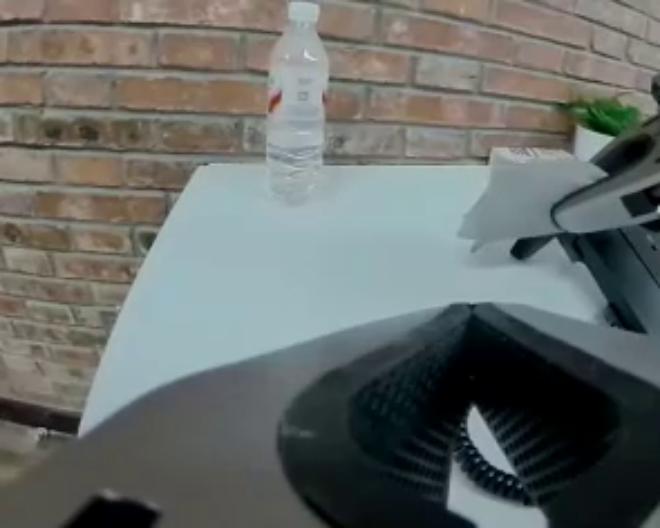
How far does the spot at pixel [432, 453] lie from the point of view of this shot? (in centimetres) It's about 10.1 centimetres away.
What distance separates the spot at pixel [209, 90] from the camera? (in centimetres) Around 44.8 centimetres.
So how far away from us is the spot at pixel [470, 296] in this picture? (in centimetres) The depth is 29.4 centimetres.
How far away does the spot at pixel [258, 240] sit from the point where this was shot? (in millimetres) I'd say 365 millimetres.
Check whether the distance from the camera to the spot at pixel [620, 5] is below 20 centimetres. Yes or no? No.
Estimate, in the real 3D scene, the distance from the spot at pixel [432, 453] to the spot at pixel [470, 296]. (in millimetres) They're about 217 millimetres apart.
